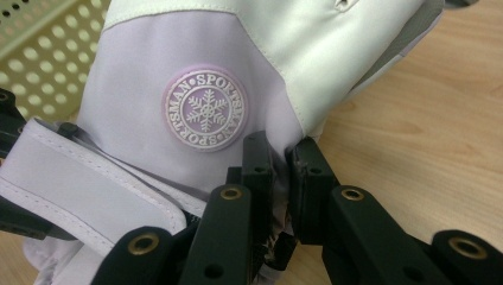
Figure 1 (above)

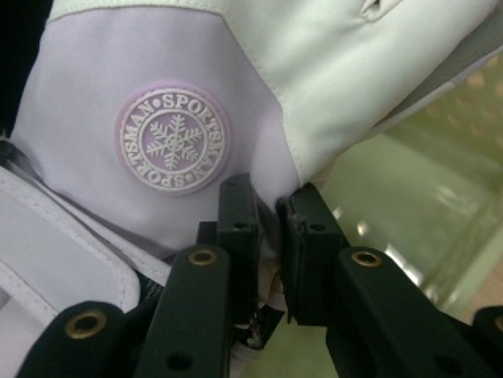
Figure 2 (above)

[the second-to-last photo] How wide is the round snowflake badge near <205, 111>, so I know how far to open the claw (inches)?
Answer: 1
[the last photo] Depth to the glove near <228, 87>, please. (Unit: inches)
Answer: 4
